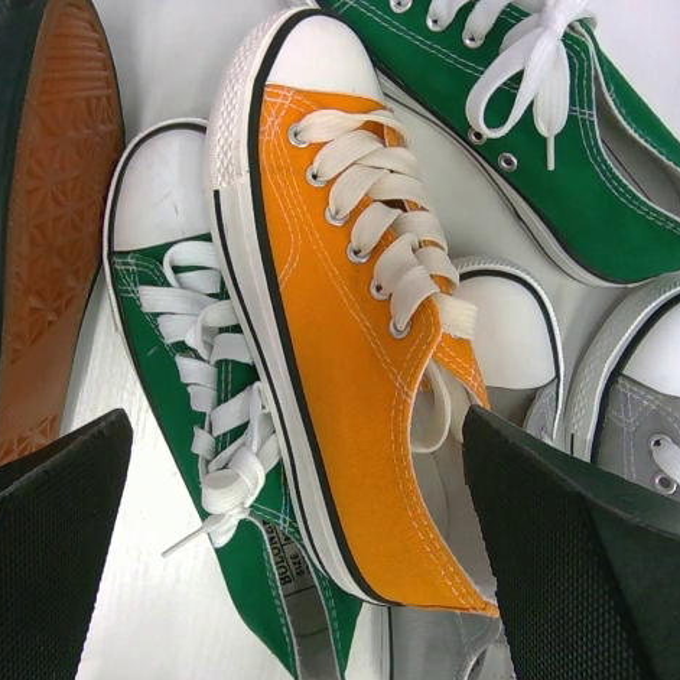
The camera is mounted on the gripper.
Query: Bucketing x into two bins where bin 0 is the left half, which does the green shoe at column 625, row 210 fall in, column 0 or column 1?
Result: column 1
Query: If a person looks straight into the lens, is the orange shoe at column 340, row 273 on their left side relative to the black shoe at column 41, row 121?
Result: yes
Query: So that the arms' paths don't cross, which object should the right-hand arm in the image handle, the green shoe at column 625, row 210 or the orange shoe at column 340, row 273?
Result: the green shoe
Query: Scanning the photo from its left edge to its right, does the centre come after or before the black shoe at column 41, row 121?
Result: after
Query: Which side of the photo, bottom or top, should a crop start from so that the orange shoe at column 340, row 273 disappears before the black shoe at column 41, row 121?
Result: bottom
